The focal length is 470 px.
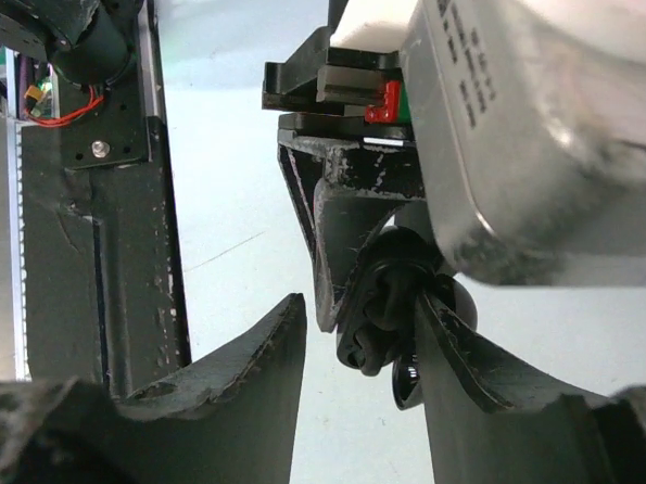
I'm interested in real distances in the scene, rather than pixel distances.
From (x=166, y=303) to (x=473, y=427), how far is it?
0.360 meters

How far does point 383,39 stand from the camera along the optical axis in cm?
8.9

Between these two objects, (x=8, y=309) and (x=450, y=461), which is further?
(x=8, y=309)

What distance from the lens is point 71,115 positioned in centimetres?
41.3

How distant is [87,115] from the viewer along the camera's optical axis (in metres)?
0.421

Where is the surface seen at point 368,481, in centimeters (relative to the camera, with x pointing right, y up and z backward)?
(3.7, -19.0, -36.4)

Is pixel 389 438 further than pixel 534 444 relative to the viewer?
Yes

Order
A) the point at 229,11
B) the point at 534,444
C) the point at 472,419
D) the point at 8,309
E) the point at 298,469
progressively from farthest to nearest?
the point at 229,11, the point at 8,309, the point at 298,469, the point at 472,419, the point at 534,444

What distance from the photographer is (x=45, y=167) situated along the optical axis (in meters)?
0.420

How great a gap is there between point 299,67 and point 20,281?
373 mm

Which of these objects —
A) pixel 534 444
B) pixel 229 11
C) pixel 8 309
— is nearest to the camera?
pixel 534 444

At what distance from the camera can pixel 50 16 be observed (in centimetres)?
31.6

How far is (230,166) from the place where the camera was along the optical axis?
0.419 meters

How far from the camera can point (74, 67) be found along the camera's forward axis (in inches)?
15.43

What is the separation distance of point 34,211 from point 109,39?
6.13 inches

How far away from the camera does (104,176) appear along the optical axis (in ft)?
1.374

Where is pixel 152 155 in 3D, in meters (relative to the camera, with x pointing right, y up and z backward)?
(-0.147, 0.075, -0.421)

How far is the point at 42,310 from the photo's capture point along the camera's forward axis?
396mm

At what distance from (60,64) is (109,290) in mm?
184

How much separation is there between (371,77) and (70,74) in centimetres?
38.8

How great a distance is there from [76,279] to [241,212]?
0.144 m

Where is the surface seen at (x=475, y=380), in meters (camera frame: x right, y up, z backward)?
(0.026, -0.024, -0.078)

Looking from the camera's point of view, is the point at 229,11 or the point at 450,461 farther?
the point at 229,11
